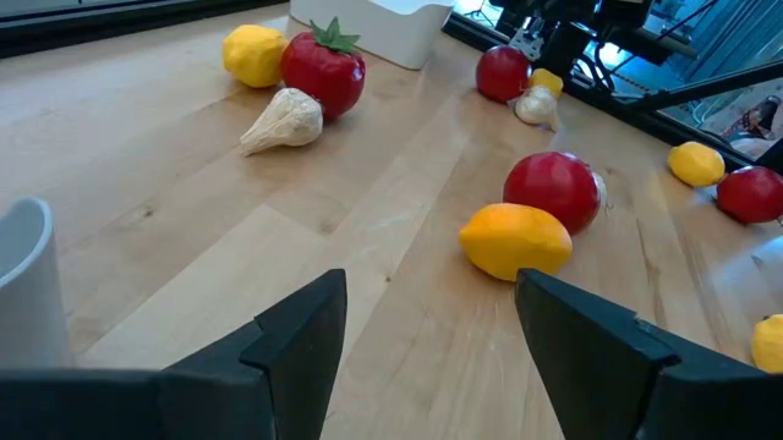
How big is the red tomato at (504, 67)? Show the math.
True size ≈ 6.4 cm
Edges: (494, 99), (511, 48)
Size in the image = √((511 − 494)² + (99 − 48)²) = 54 px
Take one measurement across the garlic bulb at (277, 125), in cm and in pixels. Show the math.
True size ≈ 3.5 cm
Edges: (262, 113), (302, 145)
Size in the image = √((302 − 262)² + (145 − 113)²) = 51 px
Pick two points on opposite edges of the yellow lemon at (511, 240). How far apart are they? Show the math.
True size ≈ 6.6 cm
Edges: (463, 249), (566, 230)
Size in the image = √((566 − 463)² + (249 − 230)²) = 105 px
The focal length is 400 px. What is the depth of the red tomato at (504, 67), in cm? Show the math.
Depth = focal length × true size / size in the image = 400 × 6.4 / 54 = 47.4 cm
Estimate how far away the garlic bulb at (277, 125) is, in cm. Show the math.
Depth = focal length × true size / size in the image = 400 × 3.5 / 51 = 27.5 cm
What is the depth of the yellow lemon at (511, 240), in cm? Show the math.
Depth = focal length × true size / size in the image = 400 × 6.6 / 105 = 25.1 cm
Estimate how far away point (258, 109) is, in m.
0.321
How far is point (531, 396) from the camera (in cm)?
21.3
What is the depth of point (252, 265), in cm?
21.5
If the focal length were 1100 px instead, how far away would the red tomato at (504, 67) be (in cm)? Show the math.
Depth = focal length × true size / size in the image = 1100 × 6.4 / 54 = 130.4 cm
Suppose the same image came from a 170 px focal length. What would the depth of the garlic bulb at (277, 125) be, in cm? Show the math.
Depth = focal length × true size / size in the image = 170 × 3.5 / 51 = 11.7 cm
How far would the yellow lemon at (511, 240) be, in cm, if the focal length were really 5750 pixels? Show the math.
Depth = focal length × true size / size in the image = 5750 × 6.6 / 105 = 361.4 cm
